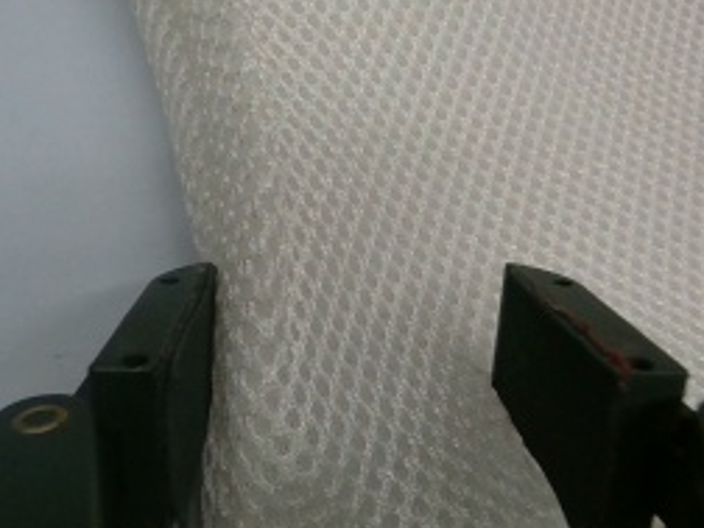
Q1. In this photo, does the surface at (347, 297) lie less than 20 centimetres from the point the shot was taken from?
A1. yes

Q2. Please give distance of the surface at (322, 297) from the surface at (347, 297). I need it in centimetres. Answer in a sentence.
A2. Taking depth into account, the surface at (322, 297) and the surface at (347, 297) are 0.5 centimetres apart.

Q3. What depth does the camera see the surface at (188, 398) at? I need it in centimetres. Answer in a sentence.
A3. Relative to the camera, the surface at (188, 398) sits at a depth of 7.4 centimetres.

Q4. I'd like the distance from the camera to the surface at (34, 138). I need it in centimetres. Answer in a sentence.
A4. The camera sees the surface at (34, 138) at a depth of 11.9 centimetres.

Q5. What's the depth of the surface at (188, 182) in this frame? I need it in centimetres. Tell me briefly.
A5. The depth of the surface at (188, 182) is 10.4 centimetres.

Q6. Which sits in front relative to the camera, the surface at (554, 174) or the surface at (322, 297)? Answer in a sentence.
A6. In the comparison between the surface at (554, 174) and the surface at (322, 297), the closer to the camera is the surface at (322, 297).

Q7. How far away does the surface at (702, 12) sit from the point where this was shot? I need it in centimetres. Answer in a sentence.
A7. The distance between the camera and the surface at (702, 12) comes out to 16.9 centimetres.

